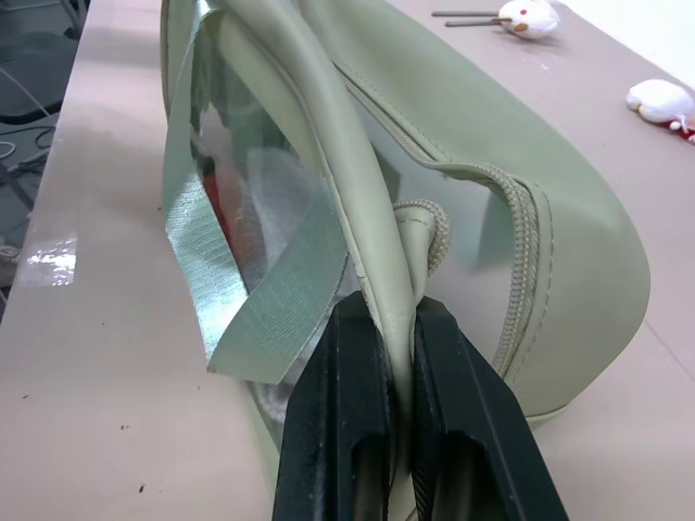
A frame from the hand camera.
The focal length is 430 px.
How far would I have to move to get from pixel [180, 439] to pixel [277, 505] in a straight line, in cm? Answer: roughly 15.9 centimeters
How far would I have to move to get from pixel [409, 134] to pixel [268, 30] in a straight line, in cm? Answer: roughly 4.8 centimeters
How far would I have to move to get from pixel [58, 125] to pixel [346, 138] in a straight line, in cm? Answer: roughly 33.8 centimeters
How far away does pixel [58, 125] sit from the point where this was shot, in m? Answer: Close to 0.331 meters.
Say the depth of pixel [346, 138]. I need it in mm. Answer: Looks like 88 millimeters.
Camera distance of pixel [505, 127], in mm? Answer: Pixel [505, 127] sits about 119 millimeters away.
